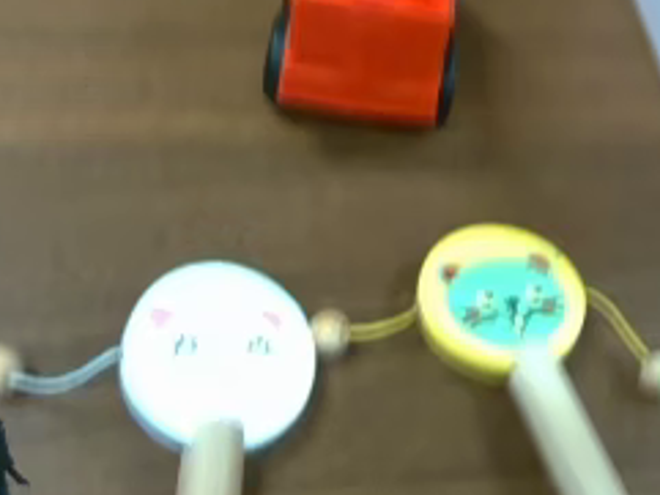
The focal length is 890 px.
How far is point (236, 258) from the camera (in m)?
0.264
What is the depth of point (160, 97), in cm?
30.1
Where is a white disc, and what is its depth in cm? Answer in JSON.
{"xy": [214, 337], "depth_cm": 22.7}
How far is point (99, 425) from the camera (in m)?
0.224
